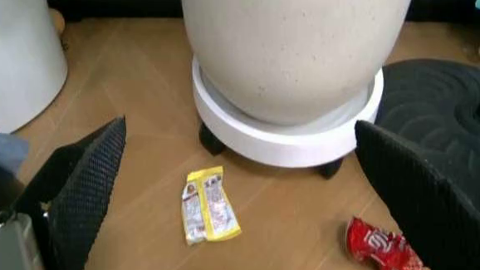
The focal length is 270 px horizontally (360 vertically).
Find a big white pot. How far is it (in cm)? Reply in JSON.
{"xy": [297, 20], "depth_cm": 37.6}
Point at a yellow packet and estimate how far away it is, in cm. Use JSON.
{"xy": [209, 205], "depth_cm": 54.9}
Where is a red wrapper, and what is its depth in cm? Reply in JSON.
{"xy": [383, 250], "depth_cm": 45.0}
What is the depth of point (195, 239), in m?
0.51
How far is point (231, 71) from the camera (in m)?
0.49
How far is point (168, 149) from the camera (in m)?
0.67
